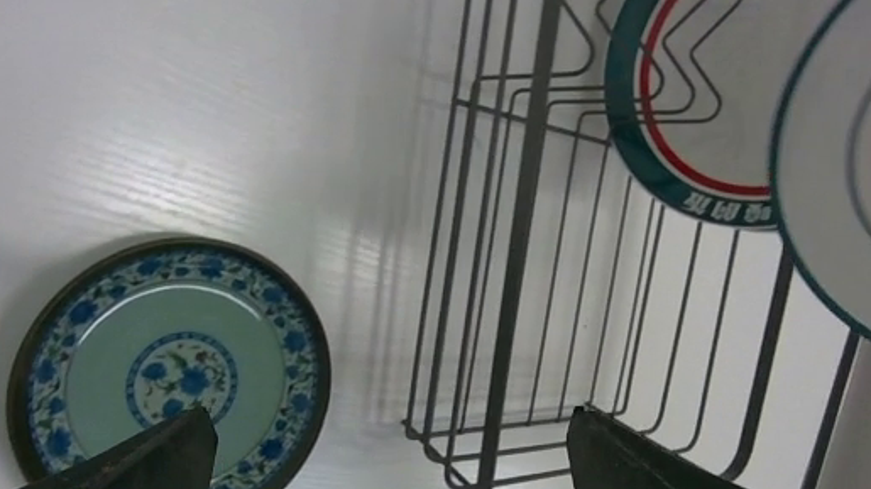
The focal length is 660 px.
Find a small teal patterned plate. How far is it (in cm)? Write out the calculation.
Position in the image: (186, 322)
Edge pixels: (31, 328), (321, 424)
Apparent size = sqrt((321 - 31)^2 + (424 - 328)^2) = 305 px
True size ≈ 14.9 cm
Distance from the camera = focal length * true size / apparent size = 660 * 14.9 / 305 = 32.2 cm
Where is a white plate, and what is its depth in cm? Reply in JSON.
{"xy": [863, 122], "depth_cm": 30.4}
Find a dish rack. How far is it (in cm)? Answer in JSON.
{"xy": [574, 295], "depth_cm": 48.1}
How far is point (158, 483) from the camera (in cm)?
12.0
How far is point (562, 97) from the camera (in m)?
0.43
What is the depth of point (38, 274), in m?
0.28
